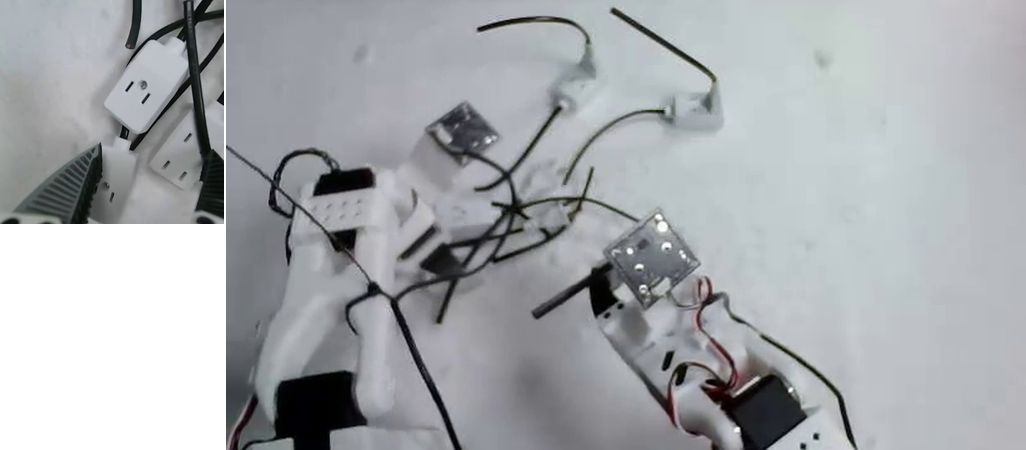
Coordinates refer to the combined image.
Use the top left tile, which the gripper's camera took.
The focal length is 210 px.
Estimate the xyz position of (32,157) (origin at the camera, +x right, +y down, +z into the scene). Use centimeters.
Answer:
(-5.8, 3.3, 15.5)

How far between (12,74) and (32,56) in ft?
0.063

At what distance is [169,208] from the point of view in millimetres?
148

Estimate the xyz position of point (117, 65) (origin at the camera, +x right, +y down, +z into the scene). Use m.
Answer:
(0.003, -0.027, 0.125)

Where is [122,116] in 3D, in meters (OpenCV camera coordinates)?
(0.006, 0.003, 0.121)

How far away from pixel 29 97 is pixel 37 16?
5.0 cm

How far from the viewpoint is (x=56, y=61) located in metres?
0.130

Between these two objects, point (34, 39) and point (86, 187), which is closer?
point (86, 187)

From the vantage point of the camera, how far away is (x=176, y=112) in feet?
0.425

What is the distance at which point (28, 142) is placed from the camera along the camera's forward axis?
0.497 ft

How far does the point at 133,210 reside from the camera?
0.154 metres

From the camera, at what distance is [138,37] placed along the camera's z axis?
12.2cm

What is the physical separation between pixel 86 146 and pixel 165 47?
80mm

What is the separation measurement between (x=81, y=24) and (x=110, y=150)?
77 mm

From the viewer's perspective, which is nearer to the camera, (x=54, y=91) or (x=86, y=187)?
(x=86, y=187)

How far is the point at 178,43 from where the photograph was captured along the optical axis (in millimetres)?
115

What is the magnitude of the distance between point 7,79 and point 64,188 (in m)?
0.086

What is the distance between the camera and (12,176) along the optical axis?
16.4 cm

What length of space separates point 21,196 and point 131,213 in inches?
3.42

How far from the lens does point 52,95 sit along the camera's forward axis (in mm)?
137

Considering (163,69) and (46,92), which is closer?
(163,69)
